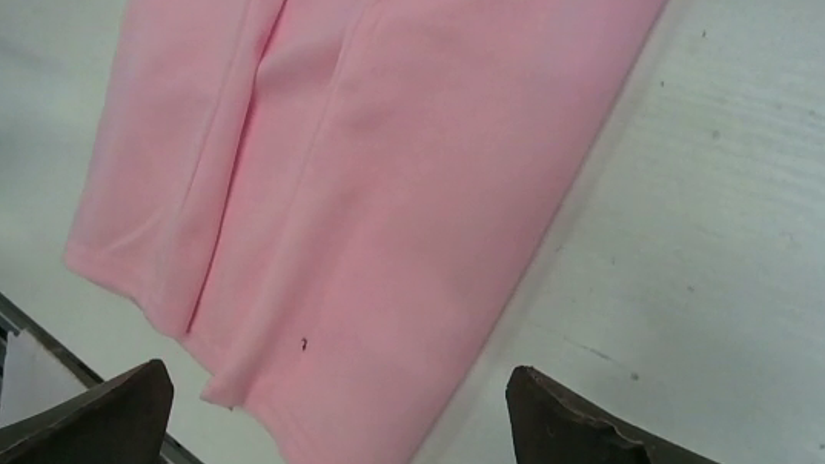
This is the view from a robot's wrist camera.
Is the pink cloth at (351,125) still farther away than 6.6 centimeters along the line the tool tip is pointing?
Yep

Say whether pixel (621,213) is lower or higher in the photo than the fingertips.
Higher

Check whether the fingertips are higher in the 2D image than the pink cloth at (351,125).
Nope

